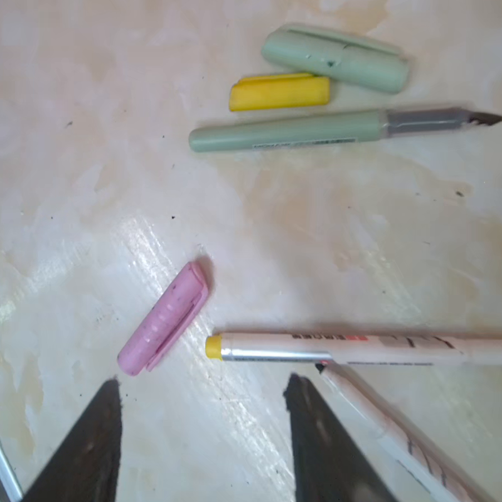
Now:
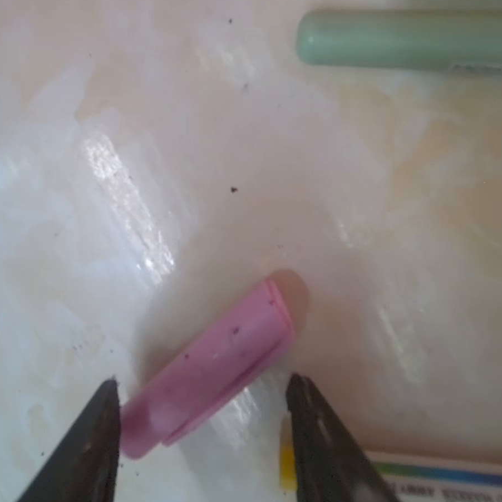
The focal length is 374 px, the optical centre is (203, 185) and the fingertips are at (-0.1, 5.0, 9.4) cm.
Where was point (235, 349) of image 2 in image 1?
[175, 298]
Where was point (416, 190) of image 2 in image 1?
[258, 206]
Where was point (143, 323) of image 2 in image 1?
[132, 298]
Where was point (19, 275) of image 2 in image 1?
[67, 281]
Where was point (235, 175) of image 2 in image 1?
[173, 209]
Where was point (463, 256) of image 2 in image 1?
[286, 236]
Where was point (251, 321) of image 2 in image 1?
[184, 283]
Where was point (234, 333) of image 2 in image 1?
[174, 290]
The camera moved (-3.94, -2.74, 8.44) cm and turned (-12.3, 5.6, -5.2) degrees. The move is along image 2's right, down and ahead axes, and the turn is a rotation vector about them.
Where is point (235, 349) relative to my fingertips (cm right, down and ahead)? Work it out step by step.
In image 1: (175, 298)
Lens distortion: small
With the camera's turn undone = (175, 298) rotated by (12.3, -5.6, 5.2) degrees = (133, 211)
Shift in y = 211 - 349 = -138 px
Pixels from centre = 211 - 185 = 26 px
Depth = (focal length * move down - pixels from centre * move ahead) / shift = (374 * (-2.74) - 26 * 8.44) / (-138) = (-1024.76 - 219.44) / (-138) = -1244.2 / (-138) = 9.0 cm
Right of the camera ≈ 0.8 cm
Down from the camera ≈ 3.7 cm
From the fingertips = (right, down, depth) - fingertips = (0.8, 3.7, 9.0) - (-0.1, 5.0, 9.4) = (0.9, -1.3, -0.4) cm
Would the fingertips close on that exact spot? maybe
